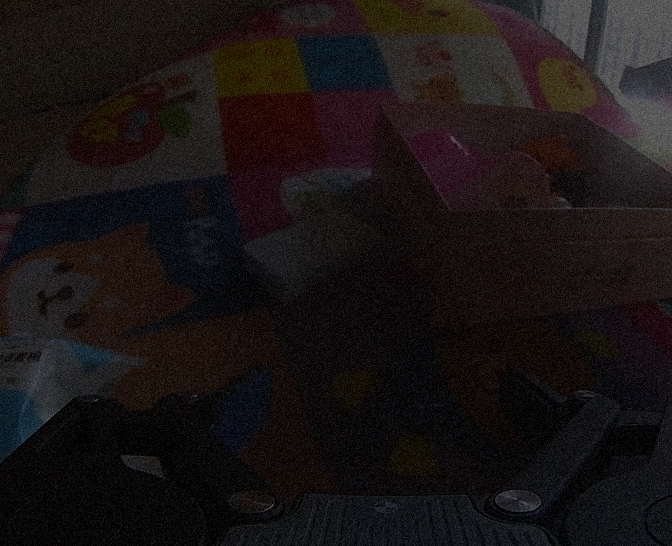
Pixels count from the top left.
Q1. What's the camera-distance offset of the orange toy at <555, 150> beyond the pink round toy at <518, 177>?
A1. 2.3 in

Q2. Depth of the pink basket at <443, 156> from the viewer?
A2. 12.8 in

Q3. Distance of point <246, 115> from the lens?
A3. 17.1 in

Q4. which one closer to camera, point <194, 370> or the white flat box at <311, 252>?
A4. point <194, 370>

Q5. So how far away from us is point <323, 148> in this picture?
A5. 17.4 in

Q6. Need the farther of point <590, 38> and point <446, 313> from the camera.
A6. point <590, 38>

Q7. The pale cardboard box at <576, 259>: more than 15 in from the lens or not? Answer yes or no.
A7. no

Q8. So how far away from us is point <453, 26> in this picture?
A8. 21.7 in

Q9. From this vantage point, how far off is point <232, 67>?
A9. 18.0 in

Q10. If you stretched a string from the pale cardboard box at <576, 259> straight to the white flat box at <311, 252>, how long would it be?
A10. 5.9 in

